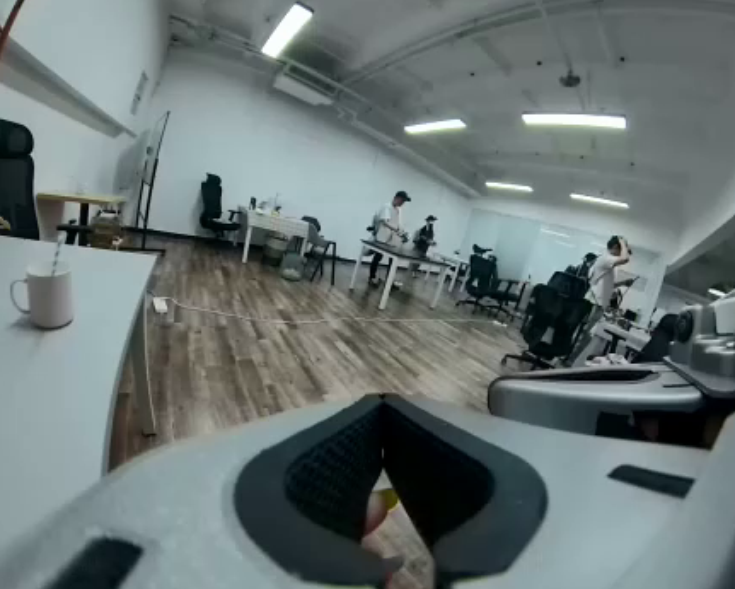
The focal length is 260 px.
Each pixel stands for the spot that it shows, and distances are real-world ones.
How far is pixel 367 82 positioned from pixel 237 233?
11.232ft

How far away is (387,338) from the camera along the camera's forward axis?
247.5 centimetres

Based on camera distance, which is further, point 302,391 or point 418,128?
point 418,128

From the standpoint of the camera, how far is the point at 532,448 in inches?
2.19

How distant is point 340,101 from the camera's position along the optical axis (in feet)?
12.231

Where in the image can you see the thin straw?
(55, 256)

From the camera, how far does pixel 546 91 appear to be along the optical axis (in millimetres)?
2483

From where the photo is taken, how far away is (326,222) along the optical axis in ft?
15.801

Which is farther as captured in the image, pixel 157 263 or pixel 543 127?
pixel 543 127

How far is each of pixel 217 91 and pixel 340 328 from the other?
4.041 metres

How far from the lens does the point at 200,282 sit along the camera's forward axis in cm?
236.8

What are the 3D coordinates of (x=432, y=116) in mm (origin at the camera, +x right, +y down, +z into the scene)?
(1287, -3548, 4369)

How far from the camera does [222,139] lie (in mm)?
3327

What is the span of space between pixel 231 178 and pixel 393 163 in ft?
10.733

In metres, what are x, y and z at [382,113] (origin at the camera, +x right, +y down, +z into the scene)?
(0.256, -3.240, 3.969)

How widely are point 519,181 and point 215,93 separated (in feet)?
21.508

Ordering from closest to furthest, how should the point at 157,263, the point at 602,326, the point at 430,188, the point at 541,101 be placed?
the point at 602,326 < the point at 157,263 < the point at 541,101 < the point at 430,188

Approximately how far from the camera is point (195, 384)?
120.7 centimetres
